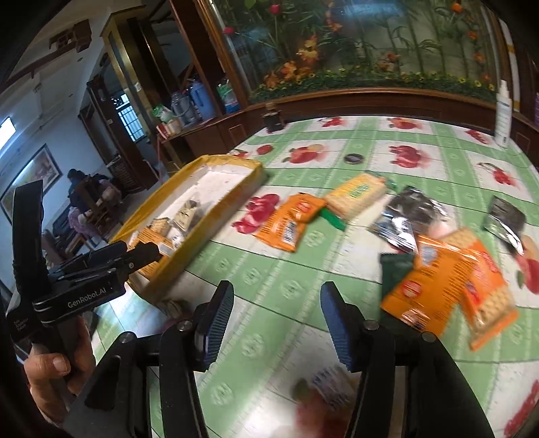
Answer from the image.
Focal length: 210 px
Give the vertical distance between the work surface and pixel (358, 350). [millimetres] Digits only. 95
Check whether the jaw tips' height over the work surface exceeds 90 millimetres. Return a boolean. false
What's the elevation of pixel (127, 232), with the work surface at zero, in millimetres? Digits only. 37
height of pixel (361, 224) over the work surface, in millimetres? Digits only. 0
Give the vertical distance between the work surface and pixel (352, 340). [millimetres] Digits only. 95
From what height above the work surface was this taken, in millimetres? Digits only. 180
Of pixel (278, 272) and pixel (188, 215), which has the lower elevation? pixel (278, 272)
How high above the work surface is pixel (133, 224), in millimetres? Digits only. 39
